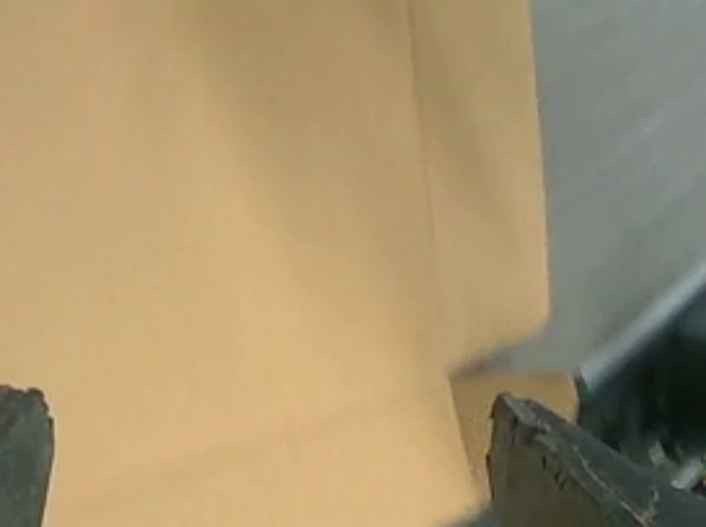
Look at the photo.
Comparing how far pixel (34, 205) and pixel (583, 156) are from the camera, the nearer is pixel (34, 205).
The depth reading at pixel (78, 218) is 32.4 centimeters.
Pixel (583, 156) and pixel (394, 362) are 17.4 centimeters apart.
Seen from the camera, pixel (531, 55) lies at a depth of 48.4 centimeters.
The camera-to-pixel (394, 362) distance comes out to 41.7 centimeters.
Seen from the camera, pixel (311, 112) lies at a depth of 39.6 centimeters.
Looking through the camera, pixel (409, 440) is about 42.0 centimeters away.
